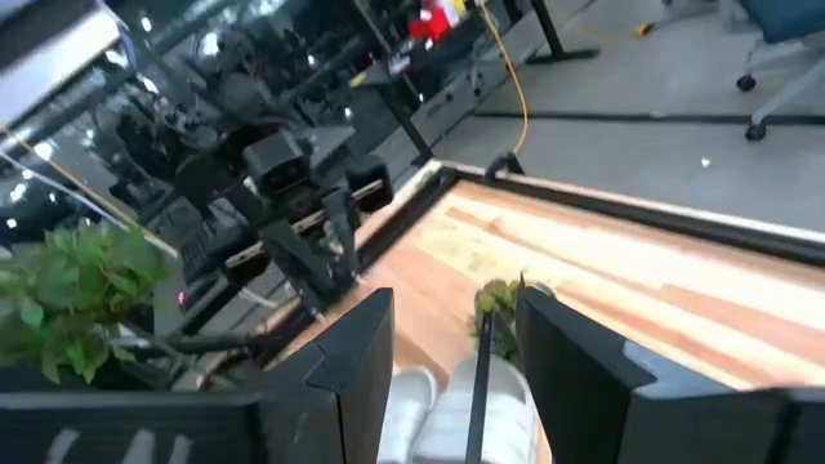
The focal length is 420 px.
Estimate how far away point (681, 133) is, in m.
2.039
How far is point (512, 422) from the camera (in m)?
0.365
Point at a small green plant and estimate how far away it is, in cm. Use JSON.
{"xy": [72, 285], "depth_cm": 48.7}
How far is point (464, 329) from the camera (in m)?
0.614
